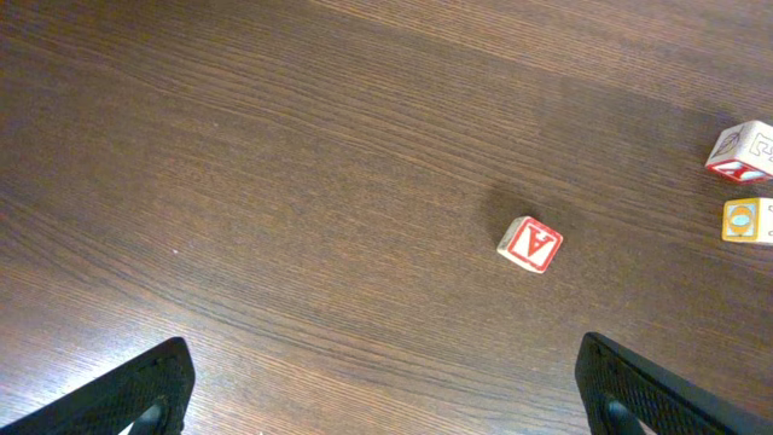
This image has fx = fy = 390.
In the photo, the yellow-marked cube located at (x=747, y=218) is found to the right of the gripper.
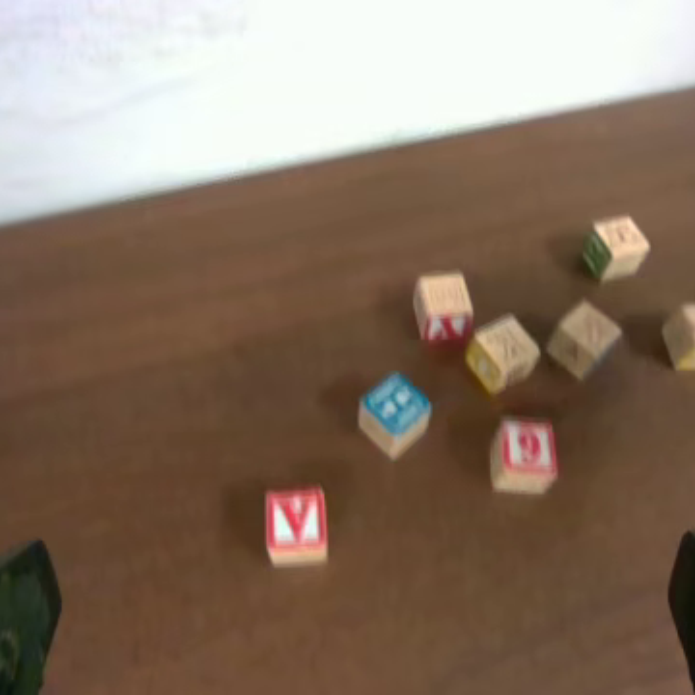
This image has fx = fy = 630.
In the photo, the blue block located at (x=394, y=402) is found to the right of the gripper.
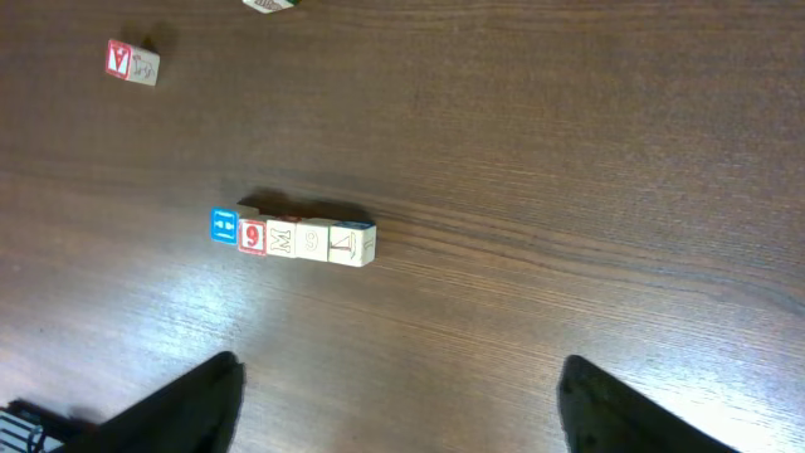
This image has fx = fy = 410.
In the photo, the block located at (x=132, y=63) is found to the left of the gripper.
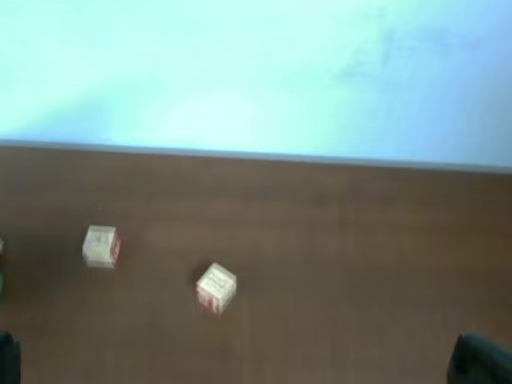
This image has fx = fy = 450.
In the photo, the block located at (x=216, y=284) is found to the left of the gripper.
